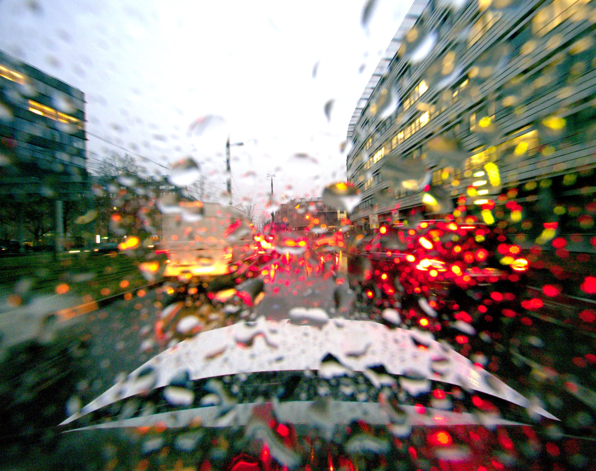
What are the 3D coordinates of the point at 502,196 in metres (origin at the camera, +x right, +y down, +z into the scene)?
(11.80, -2.17, 13.13)

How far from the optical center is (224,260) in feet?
20.1

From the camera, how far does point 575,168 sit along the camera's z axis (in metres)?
11.5

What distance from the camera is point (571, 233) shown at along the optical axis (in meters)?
12.6

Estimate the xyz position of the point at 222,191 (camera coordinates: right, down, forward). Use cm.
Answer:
(-221, -116, 619)

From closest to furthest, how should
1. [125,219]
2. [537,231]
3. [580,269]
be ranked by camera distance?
[580,269], [537,231], [125,219]

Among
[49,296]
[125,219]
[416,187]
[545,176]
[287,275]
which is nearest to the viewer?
[49,296]

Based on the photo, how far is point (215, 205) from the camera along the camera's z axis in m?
6.18

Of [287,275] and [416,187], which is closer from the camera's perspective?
[416,187]

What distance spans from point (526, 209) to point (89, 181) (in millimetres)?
32322

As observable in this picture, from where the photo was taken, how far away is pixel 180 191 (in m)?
5.60

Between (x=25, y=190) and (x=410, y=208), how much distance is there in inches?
1413

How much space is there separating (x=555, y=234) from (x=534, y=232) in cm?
181

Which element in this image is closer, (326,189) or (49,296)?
(49,296)

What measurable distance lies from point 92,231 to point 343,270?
47056 millimetres

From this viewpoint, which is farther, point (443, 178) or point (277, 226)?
point (277, 226)

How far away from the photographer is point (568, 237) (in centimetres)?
1254

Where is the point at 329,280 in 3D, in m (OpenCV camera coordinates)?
(6.82, 11.38, 55.53)

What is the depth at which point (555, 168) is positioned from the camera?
39.8ft

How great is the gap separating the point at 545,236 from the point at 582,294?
1102 centimetres

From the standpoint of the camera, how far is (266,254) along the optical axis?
46.4 feet

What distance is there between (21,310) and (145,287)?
4.79m

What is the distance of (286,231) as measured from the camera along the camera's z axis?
29661 mm
